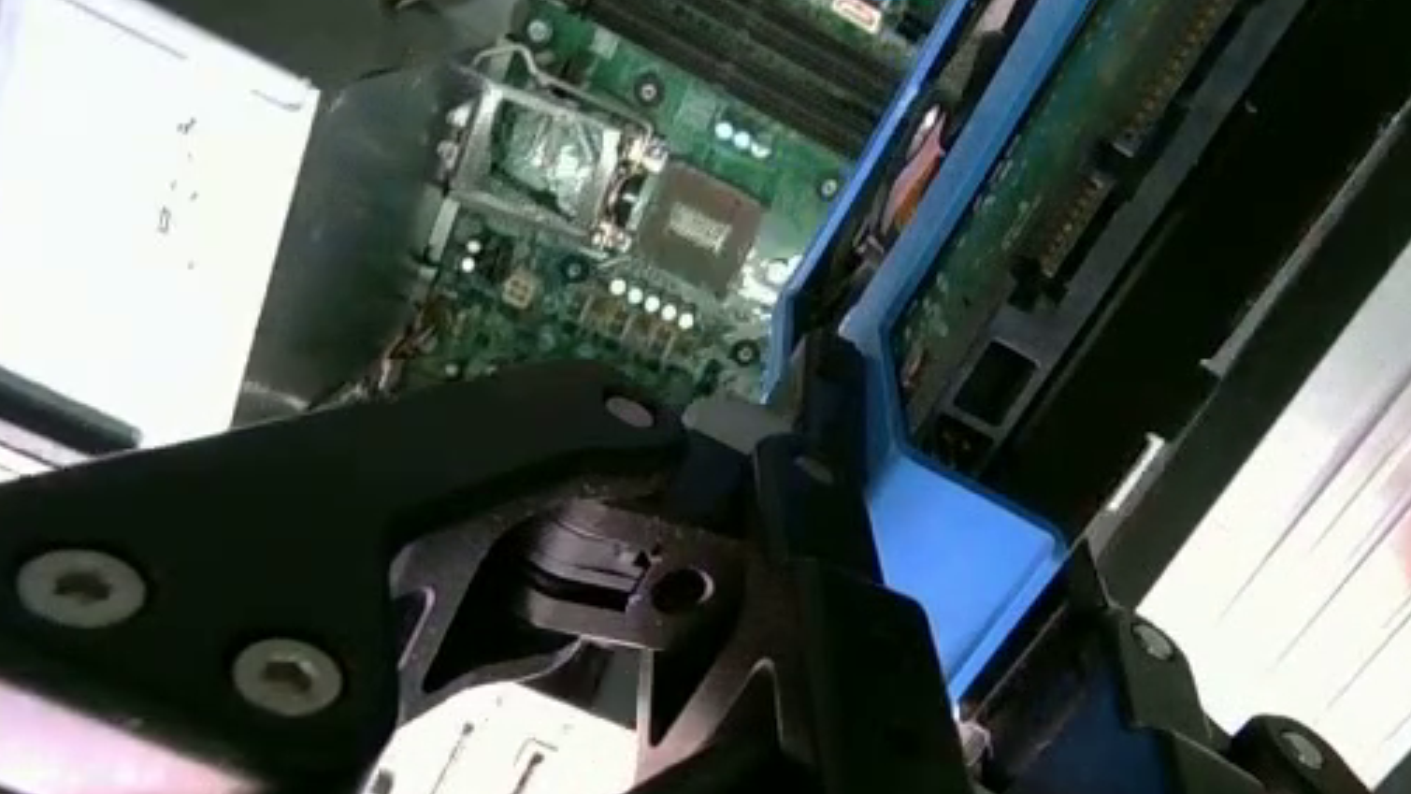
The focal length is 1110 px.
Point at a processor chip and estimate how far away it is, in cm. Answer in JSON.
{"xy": [697, 231], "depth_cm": 43.2}
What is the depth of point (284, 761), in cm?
6.3
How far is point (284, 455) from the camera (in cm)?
8.3
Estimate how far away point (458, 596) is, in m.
0.098
